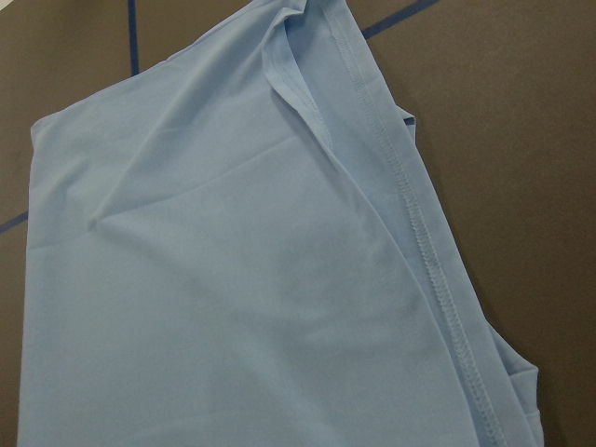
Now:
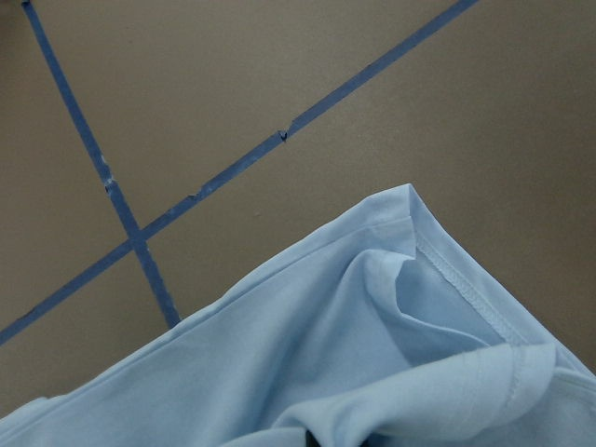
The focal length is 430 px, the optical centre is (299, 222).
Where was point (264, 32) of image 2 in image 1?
out of view
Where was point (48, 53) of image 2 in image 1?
out of view
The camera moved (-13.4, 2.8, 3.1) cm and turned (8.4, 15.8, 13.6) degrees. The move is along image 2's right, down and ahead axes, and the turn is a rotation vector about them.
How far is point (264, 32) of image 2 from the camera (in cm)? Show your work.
Same point in image 1: out of view, so can't triangulate
Depth by eye ≈ 35.0 cm
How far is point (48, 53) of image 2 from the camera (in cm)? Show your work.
Same point in image 1: out of view, so can't triangulate
Depth by eye ≈ 42.1 cm
